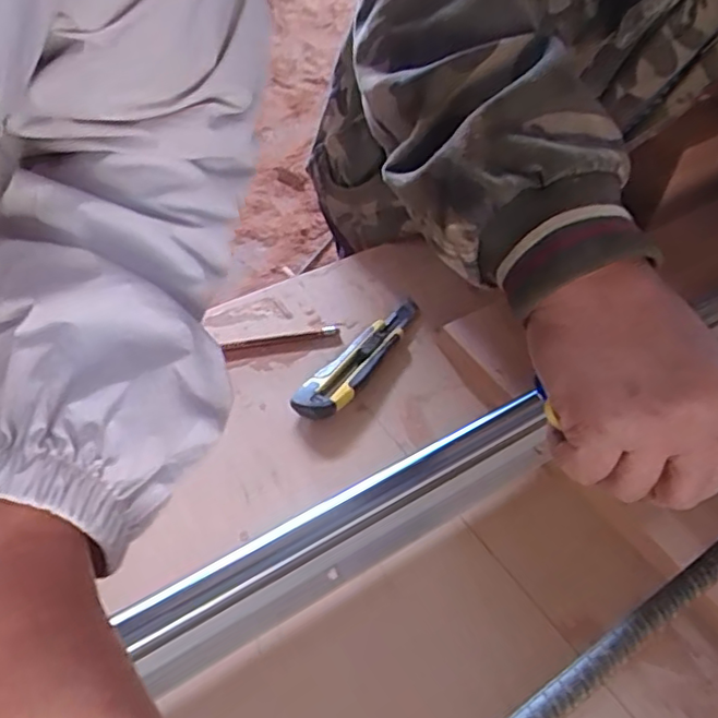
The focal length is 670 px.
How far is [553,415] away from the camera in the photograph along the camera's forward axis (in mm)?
331

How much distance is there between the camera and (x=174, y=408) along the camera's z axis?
0.256 m

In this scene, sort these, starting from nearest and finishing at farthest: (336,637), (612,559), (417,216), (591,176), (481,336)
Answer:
(591,176)
(417,216)
(336,637)
(612,559)
(481,336)

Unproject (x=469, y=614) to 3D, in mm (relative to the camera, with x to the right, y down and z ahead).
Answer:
(79, 183, 482)

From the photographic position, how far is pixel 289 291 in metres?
0.655

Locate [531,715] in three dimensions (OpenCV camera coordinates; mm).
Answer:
(69, 143, 270)

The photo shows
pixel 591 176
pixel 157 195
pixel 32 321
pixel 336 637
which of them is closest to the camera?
pixel 32 321

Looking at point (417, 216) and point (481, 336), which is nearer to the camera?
point (417, 216)

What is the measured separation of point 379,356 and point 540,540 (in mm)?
206

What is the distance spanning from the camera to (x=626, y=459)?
31.9 cm

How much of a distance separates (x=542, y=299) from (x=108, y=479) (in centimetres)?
21.7

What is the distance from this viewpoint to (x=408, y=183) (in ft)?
1.206

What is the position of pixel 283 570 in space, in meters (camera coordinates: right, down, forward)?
(-0.057, 0.159, 0.507)

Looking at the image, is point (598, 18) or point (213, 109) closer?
point (213, 109)

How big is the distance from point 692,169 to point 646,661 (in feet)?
1.542

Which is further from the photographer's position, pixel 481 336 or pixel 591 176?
pixel 481 336

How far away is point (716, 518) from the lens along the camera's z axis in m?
0.511

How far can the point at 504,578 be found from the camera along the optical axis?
50.0 centimetres

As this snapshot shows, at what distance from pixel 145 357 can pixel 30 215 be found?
10.3 centimetres

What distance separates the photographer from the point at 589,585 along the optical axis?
49.5 centimetres

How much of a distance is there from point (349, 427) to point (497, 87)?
313 millimetres

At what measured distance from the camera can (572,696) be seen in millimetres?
277

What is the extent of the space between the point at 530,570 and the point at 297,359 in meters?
0.267
